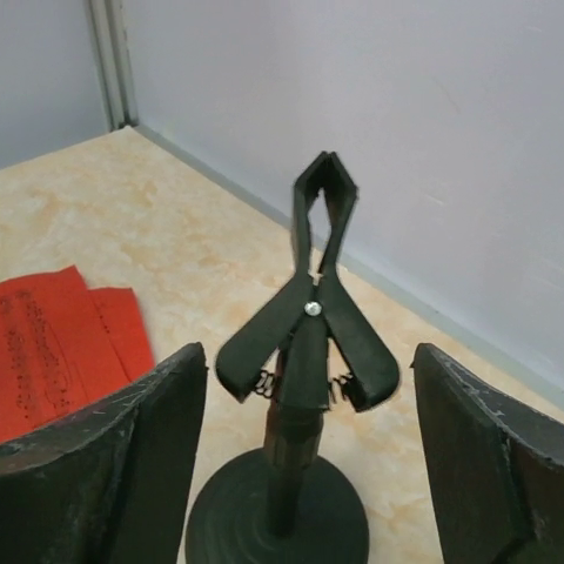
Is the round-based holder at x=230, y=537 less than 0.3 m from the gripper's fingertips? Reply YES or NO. YES
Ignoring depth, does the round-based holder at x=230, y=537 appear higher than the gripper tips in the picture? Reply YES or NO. NO
